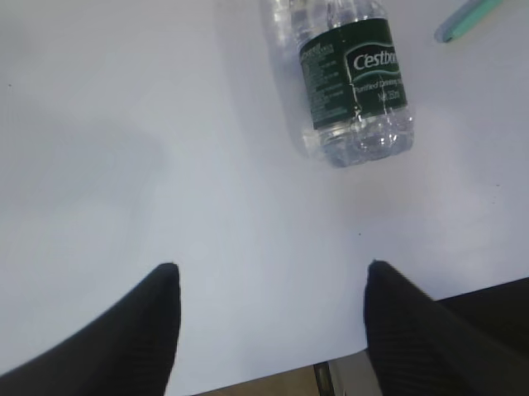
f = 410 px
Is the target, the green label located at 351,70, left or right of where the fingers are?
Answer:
right
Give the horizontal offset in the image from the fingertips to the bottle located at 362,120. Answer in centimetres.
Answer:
5.5 centimetres to the right
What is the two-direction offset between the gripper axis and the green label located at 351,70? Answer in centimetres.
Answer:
4.8 centimetres to the right, 4.9 centimetres up
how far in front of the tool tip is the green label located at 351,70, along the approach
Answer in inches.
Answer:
5.8 inches
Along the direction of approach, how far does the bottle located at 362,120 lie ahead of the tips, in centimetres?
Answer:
14.1 centimetres
